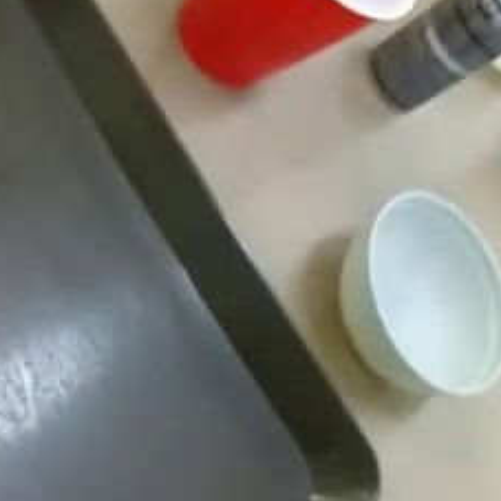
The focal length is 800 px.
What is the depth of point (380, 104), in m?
0.519
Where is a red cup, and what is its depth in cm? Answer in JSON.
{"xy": [294, 1], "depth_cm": 35.7}
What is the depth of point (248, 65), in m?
0.408
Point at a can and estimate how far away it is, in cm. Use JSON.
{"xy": [491, 12], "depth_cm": 45.1}
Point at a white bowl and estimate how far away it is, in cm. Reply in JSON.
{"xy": [427, 314], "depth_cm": 47.6}
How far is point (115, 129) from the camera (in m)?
0.354
